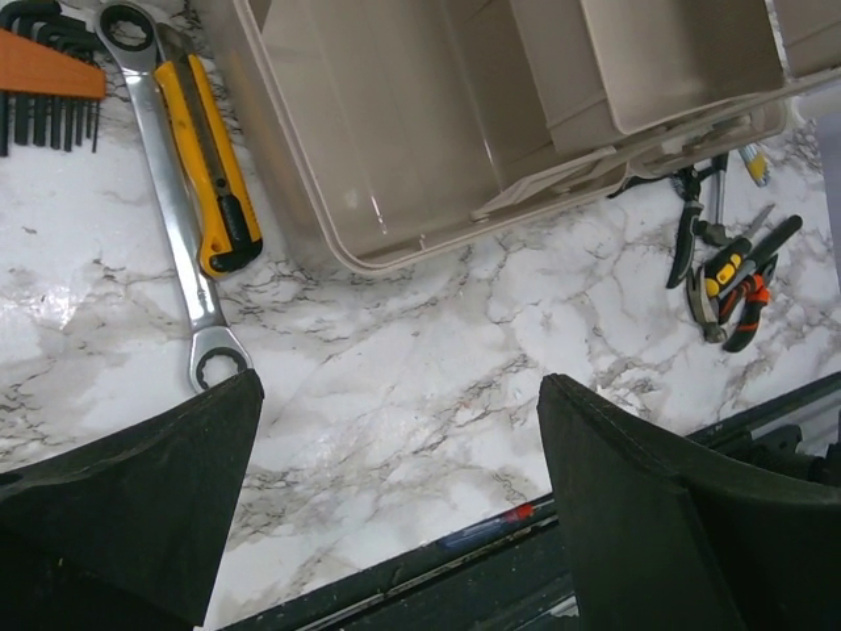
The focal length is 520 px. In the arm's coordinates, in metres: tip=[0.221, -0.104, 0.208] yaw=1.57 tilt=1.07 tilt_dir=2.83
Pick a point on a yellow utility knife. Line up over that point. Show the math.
Yellow utility knife: at (210, 164)
Spot straight below the gripper: (259, 384)
Gap right in the picture ≈ -0.036 m
Gap up in the picture ≈ 0.126 m
Picture right, in the arm's axes = (cos(yaw), sin(yaw)) = (cos(1.57), sin(1.57)) = (0.001, 1.000)
Picture up, in the arm's axes = (-sin(yaw), cos(yaw)) = (-1.000, 0.001)
Move = gap right × picture right + gap up × picture up = -0.036 × (0.001, 1.000) + 0.126 × (-1.000, 0.001) = (-0.126, -0.036) m
Goal = tip + move = (0.221, -0.104) + (-0.126, -0.036) = (0.095, -0.140) m
Length of the move = √((-0.126)² + (-0.036)²) = 0.131 m
Already lined up (within 0.02 m)? 0.131 ≥ 0.02, so no
